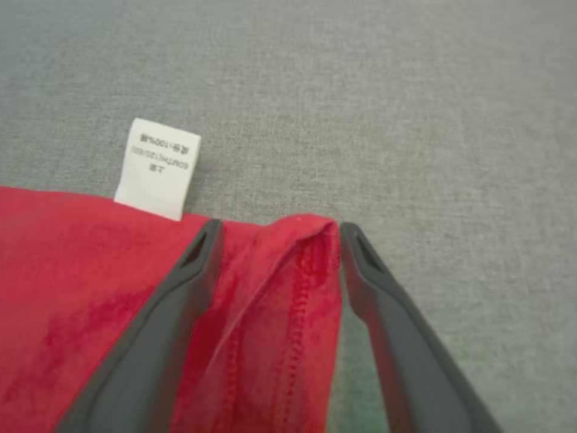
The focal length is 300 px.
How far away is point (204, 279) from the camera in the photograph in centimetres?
8.3

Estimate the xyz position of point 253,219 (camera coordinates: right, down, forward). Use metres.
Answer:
(-0.013, 0.001, 0.109)

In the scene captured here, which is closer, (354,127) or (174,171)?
(174,171)

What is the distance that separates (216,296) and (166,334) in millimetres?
33

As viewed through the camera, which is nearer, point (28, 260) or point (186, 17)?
point (28, 260)

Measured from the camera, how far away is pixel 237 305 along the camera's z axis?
9.6cm

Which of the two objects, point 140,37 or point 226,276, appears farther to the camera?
point 140,37

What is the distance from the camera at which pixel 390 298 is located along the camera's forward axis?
74 mm

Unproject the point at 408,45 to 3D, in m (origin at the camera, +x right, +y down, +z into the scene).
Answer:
(0.064, -0.092, 0.155)

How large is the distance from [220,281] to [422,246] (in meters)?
0.073

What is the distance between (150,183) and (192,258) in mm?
34

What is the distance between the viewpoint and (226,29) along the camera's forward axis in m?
0.162

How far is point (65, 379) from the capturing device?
87mm

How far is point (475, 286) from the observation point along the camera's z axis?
3.96 inches

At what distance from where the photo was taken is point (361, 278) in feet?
0.267

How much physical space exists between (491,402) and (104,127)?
7.05 inches

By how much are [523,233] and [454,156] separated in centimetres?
3.9

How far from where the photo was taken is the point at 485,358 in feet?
0.302

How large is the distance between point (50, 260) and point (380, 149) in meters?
0.132

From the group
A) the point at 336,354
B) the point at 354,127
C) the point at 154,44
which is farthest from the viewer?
the point at 154,44

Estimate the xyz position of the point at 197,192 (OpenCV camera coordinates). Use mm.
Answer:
(-36, -10, 114)

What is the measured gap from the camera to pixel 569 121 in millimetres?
134

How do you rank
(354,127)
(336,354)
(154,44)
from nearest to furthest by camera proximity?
(336,354), (354,127), (154,44)
